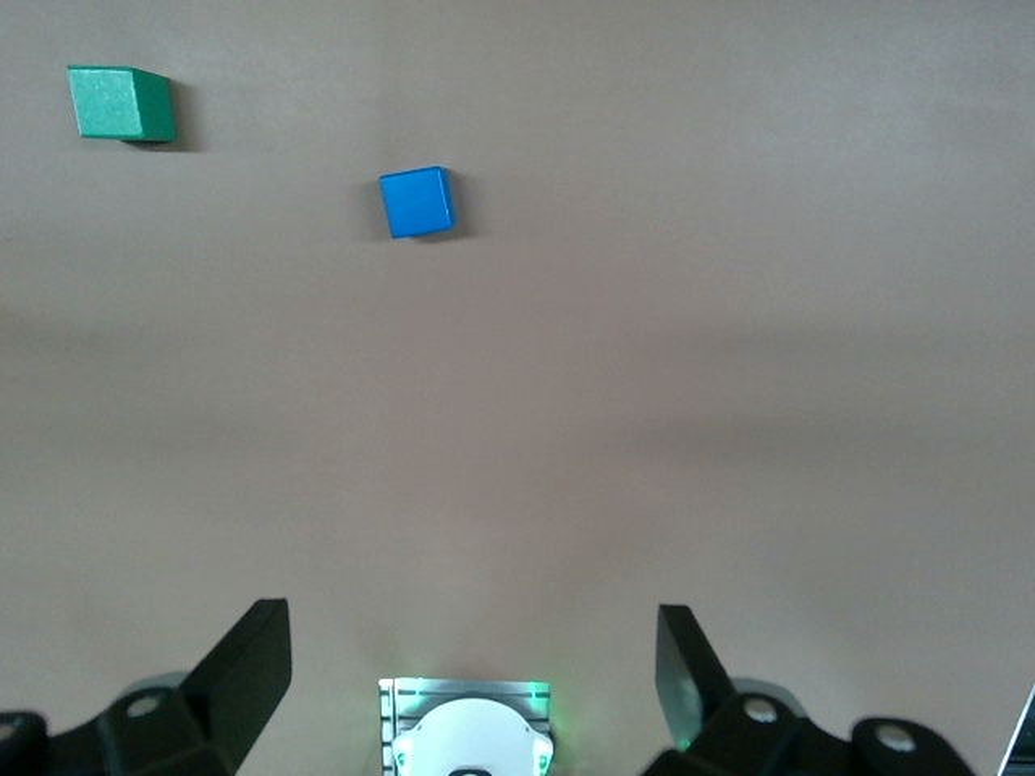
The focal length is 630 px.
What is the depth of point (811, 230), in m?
0.559
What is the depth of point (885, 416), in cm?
61.7
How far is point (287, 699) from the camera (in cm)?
71.7
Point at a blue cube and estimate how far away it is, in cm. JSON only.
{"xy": [418, 202], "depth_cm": 50.1}
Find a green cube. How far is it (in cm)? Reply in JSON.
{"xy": [120, 104], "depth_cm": 47.0}
